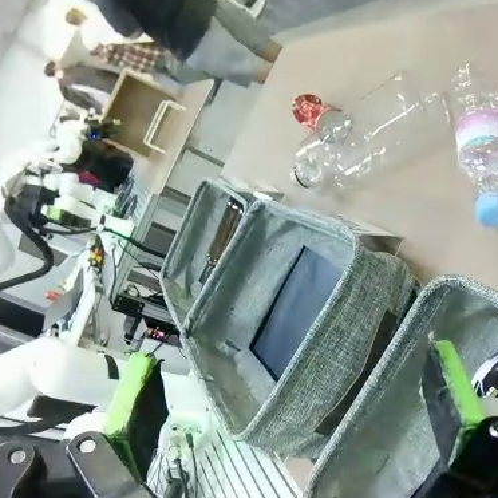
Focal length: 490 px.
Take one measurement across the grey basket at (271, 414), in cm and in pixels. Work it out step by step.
Real size: about 22.6 cm
Edge pixels: (224, 427), (347, 226)
Apparent size = sqrt((347 - 224)^2 + (427 - 226)^2) = 236 px
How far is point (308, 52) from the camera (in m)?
0.926
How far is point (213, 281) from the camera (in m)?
0.658
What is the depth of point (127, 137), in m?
2.400
